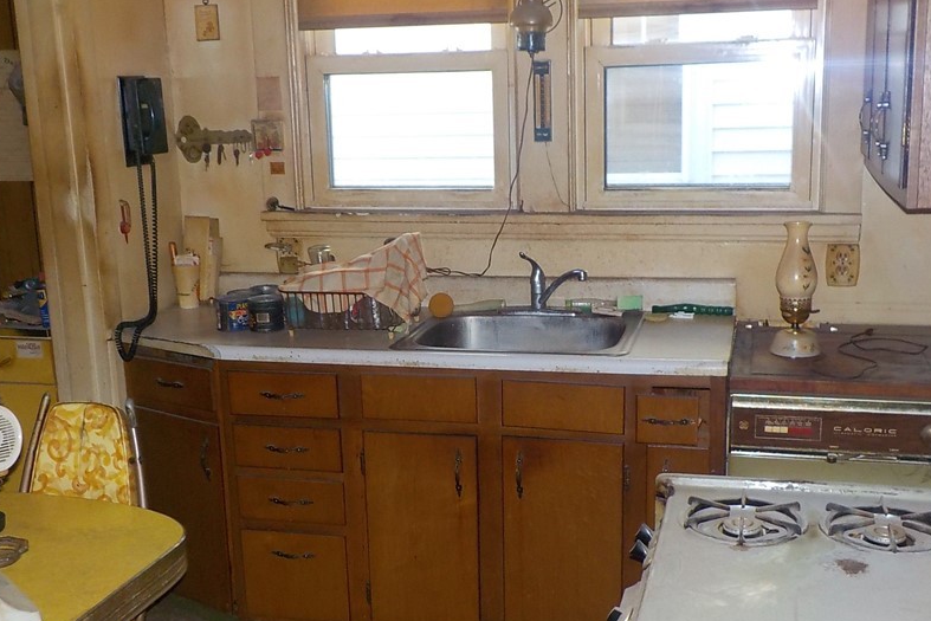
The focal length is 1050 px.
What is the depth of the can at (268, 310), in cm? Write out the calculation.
Opposite edges: (265, 293), (265, 332)
Real size ~ 11.5 cm
Size in pixels = 332 - 293 = 39 px
Depth = focal length * real size / size in pixels = 1050 * 11.5 / 39 = 309.6 cm
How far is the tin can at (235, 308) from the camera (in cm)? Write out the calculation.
Opposite edges: (233, 290), (233, 332)
Real size ~ 12.7 cm
Size in pixels = 332 - 290 = 42 px
Depth = focal length * real size / size in pixels = 1050 * 12.7 / 42 = 317.5 cm
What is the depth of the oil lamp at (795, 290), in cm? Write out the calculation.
Opposite edges: (790, 221), (795, 359)
Real size ~ 36.3 cm
Size in pixels = sqrt((795 - 790)**2 + (359 - 221)**2) = 138 px
Depth = focal length * real size / size in pixels = 1050 * 36.3 / 138 = 276.2 cm
